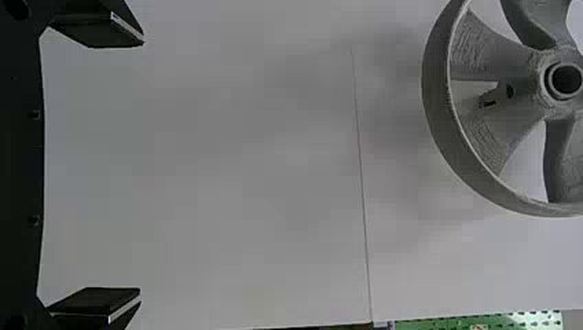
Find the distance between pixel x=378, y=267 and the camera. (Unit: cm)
42
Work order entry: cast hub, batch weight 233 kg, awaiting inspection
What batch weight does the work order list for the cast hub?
233 kg
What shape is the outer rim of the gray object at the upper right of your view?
The part of the rim I can see is curved, like a circle.
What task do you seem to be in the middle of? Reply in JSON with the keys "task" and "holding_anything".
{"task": "possibly approaching an item on the pale surface to pick it up", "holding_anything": false}
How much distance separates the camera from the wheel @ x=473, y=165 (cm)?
30
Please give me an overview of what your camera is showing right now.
I'm looking at a pale, mostly bare surface with a thin line running down it. A gray spoked part is partly in view at the upper right, and two dark gripper jaws are open at the left edge. A strip of something green with dots shows along the bottom.
